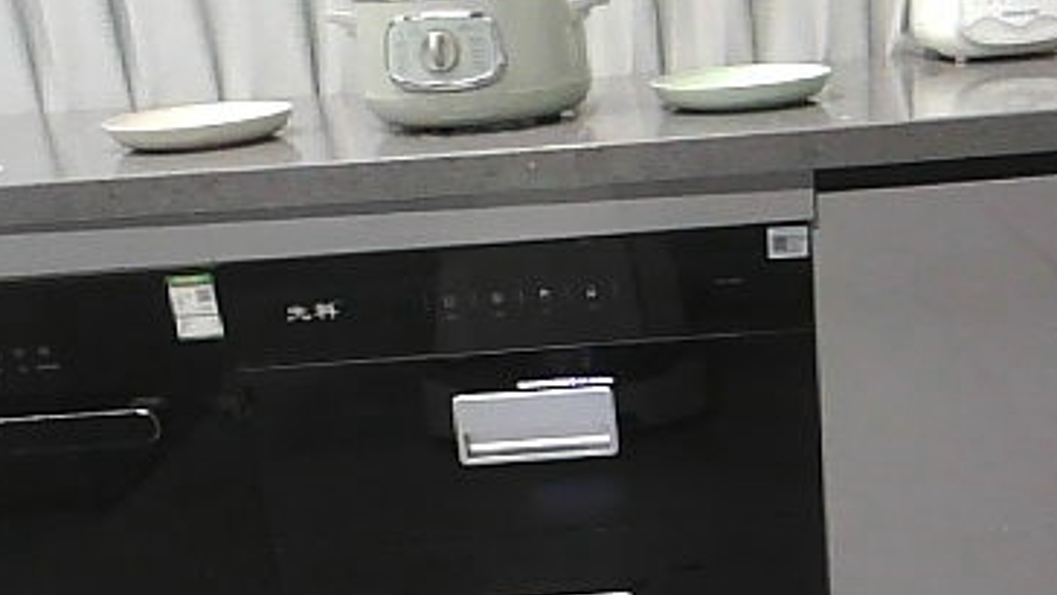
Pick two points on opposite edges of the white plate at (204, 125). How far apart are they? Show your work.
Physical size ≈ 17.4 cm
Endpoints: (112, 135), (288, 116)
Size in pixels = sqrt((288 - 112)^2 + (135 - 116)^2) = 177 px
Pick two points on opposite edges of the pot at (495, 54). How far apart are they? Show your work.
Physical size ≈ 23.4 cm
Endpoints: (356, 65), (585, 48)
Size in pixels = sqrt((585 - 356)^2 + (65 - 48)^2) = 230 px
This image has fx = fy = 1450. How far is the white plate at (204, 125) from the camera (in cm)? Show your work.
Distance = focal length * physical size / size in pixels = 1450 * 17.4 / 177 = 142.5 cm
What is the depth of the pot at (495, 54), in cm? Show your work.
Distance = focal length * physical size / size in pixels = 1450 * 23.4 / 230 = 147.5 cm
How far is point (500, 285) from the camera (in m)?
1.436
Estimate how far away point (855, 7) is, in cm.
193.8
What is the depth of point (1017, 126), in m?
1.372
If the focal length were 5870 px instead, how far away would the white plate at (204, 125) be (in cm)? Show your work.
Distance = focal length * physical size / size in pixels = 5870 * 17.4 / 177 = 577.1 cm
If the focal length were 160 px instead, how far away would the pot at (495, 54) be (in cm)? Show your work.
Distance = focal length * physical size / size in pixels = 160 * 23.4 / 230 = 16.3 cm
